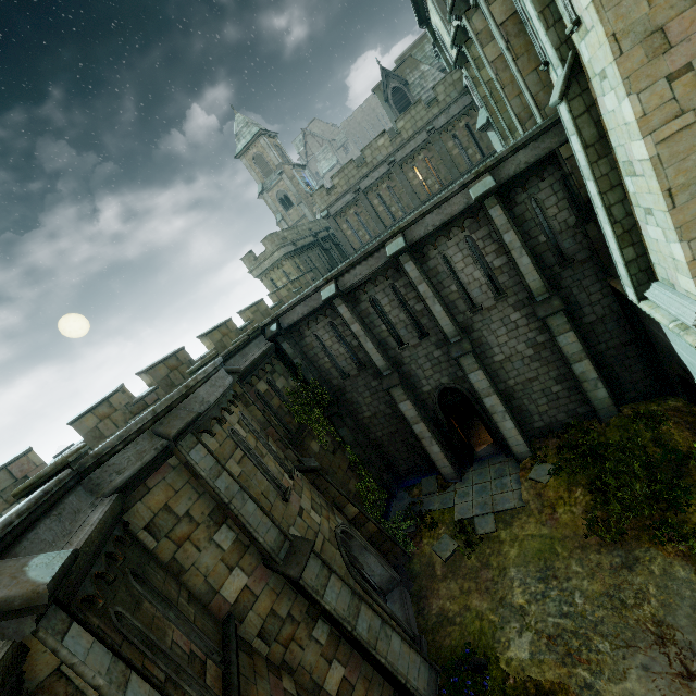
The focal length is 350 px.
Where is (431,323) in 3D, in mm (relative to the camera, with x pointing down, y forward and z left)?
(-975, 13867, -3315)

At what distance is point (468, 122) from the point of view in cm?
2338

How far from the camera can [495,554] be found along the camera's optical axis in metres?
11.7

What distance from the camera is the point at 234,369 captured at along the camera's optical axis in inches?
446

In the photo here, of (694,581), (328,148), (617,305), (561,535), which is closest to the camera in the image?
(694,581)

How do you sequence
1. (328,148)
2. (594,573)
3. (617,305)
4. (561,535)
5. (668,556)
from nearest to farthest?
(668,556) < (594,573) < (561,535) < (617,305) < (328,148)

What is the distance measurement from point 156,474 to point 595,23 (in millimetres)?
12139

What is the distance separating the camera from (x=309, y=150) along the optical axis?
255 ft

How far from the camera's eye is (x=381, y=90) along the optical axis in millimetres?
40625

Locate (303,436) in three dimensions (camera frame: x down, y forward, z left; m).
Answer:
(3.84, 15.09, 1.91)

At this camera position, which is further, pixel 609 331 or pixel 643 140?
pixel 609 331

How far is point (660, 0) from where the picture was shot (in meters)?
5.82

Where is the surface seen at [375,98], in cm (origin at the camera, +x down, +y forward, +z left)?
(-5182, 7225, -576)

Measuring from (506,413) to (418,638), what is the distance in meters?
7.99

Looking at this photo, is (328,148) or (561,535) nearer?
(561,535)

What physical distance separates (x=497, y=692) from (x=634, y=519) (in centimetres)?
570

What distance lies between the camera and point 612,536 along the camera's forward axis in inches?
372

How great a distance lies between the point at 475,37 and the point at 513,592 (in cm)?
1847

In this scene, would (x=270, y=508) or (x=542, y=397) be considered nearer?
(x=270, y=508)

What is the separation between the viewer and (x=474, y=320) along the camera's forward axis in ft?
43.7

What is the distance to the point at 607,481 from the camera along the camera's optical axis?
10.5 meters

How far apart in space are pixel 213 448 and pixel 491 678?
907 cm

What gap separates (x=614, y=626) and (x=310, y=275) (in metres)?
27.5
